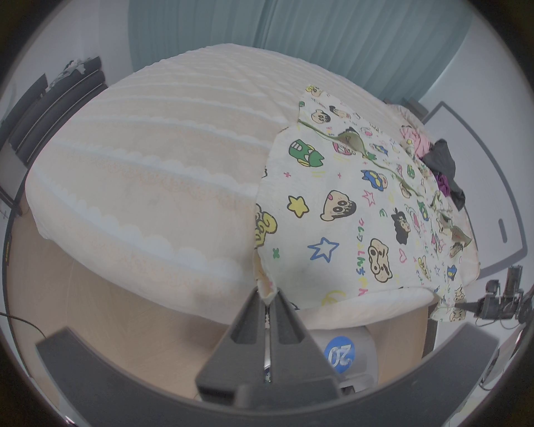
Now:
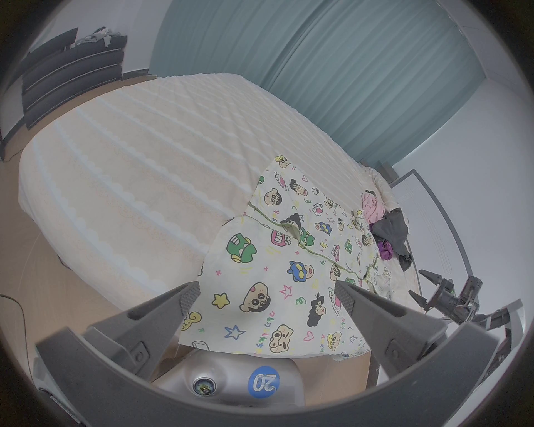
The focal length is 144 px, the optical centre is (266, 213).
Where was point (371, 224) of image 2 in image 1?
[420, 158]
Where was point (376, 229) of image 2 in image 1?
[428, 162]
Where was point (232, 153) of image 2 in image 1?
[250, 93]
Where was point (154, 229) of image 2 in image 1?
[172, 179]
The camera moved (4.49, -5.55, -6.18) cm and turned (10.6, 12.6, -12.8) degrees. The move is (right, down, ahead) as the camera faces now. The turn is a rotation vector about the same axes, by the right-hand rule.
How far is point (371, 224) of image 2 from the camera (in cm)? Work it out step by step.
In image 1: (420, 158)
Lens distortion: too large to triangulate
Depth by eye: about 57.3 cm
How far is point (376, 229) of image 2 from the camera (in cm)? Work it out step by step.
In image 1: (428, 162)
Lens distortion: too large to triangulate
Depth by eye: about 51.0 cm
